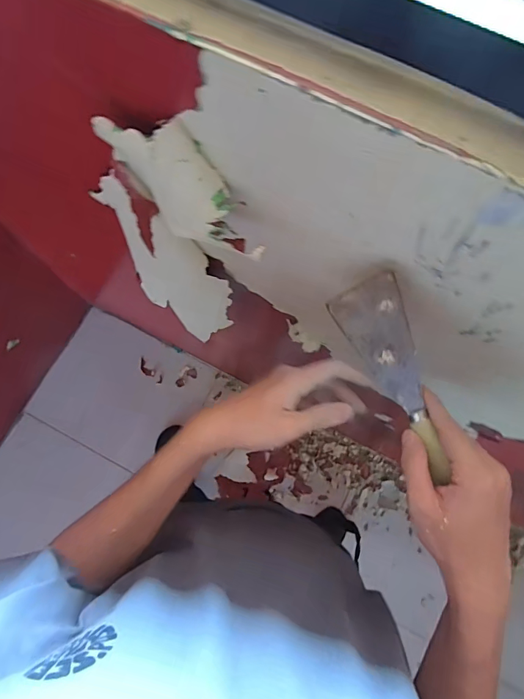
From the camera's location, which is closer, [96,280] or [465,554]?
[465,554]

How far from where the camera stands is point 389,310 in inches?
13.75

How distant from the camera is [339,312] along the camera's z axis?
38.4cm

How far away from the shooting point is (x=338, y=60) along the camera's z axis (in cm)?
23.8

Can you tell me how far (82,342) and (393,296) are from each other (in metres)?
1.407

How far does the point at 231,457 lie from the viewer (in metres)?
1.458

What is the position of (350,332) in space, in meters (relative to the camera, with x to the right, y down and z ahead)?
(0.080, -0.016, 0.381)

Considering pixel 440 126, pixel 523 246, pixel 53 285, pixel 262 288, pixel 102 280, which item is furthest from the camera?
pixel 102 280

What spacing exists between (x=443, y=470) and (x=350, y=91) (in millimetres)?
275

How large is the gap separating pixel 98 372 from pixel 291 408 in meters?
1.332

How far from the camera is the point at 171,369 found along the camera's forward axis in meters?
1.572

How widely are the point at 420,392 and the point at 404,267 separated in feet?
0.346

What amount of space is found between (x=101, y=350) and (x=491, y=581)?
4.764 ft

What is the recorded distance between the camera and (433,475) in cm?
33.6

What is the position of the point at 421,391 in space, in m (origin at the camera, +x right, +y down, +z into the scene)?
(0.133, 0.035, 0.348)

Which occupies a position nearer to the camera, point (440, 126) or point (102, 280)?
point (440, 126)

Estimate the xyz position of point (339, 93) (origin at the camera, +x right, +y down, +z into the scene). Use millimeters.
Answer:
(43, -142, 233)

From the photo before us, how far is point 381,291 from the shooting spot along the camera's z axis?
1.149 ft

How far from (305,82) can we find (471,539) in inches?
12.85

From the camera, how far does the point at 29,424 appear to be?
1518 millimetres

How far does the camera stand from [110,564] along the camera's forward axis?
380 mm

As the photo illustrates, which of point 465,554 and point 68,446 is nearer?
point 465,554

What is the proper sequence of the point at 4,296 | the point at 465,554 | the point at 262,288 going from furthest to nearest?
the point at 4,296 → the point at 262,288 → the point at 465,554
